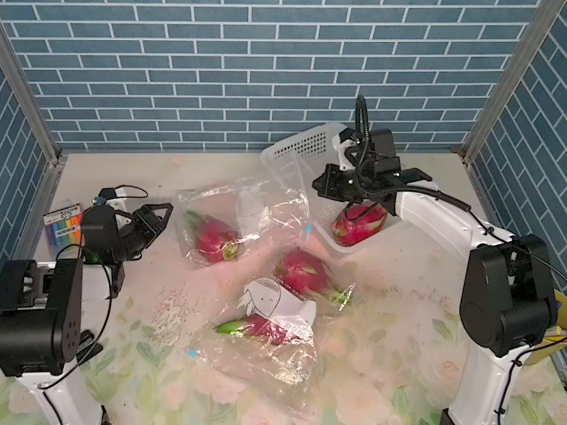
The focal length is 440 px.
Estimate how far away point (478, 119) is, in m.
1.187
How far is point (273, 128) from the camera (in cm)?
120.8
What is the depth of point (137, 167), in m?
1.217
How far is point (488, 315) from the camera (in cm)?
51.6
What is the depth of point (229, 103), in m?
1.140
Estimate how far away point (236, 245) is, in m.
0.949
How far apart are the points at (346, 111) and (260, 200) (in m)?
0.354
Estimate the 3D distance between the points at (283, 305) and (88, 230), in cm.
39.0
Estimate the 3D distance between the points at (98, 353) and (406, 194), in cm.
65.9
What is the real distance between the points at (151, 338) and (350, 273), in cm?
46.1
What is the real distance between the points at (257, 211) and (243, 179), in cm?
8.3
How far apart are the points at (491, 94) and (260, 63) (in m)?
0.605
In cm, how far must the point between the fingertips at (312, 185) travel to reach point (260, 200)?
13.8
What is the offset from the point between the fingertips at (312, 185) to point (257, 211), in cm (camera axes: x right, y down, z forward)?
-11.8, 6.1, 5.7
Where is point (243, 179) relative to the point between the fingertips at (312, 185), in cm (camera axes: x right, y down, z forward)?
-15.1, -1.5, 6.1
